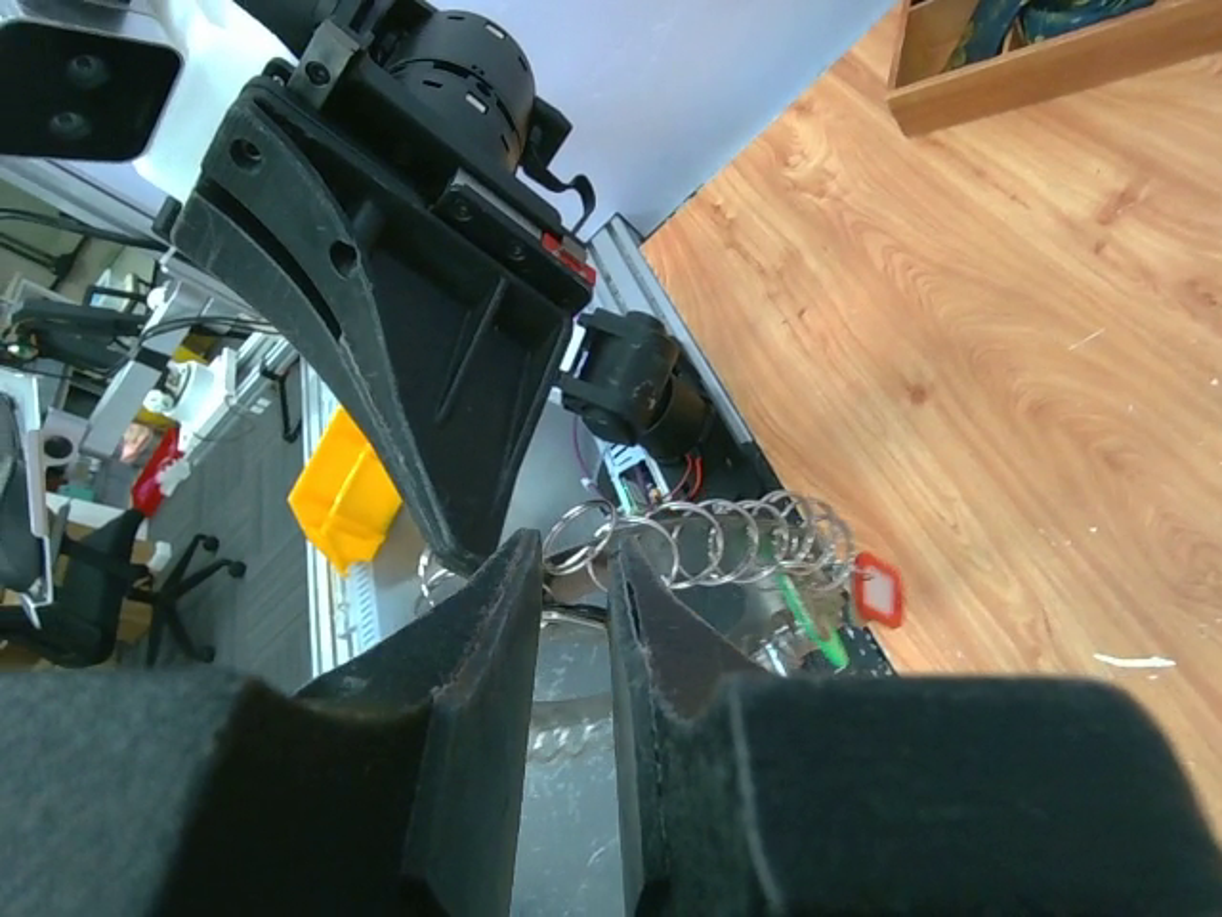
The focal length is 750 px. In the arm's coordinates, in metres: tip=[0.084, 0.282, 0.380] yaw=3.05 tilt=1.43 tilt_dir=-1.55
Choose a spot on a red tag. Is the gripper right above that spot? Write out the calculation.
Red tag: pixel (884, 583)
Where the gripper would land: (1016, 754)
Offset right in the image ≈ -0.051 m
Offset up in the image ≈ 0.108 m
Image right, in the arm's axes = (cos(yaw), sin(yaw)) = (cos(3.05), sin(3.05)) = (-0.996, 0.091)
Image up, in the arm's axes = (-sin(yaw), cos(yaw)) = (-0.091, -0.996)
Move = offset right × image right + offset up × image up = -0.051 × (-0.996, 0.091) + 0.108 × (-0.091, -0.996) = (0.041, -0.112) m
New position = tip + move = (0.084, 0.282) + (0.041, -0.112) = (0.125, 0.170) m
Distance to move = √(0.041² + (-0.112)²) = 0.119 m
Lined up (within 0.02 m)? 0.119 ≥ 0.02, so no
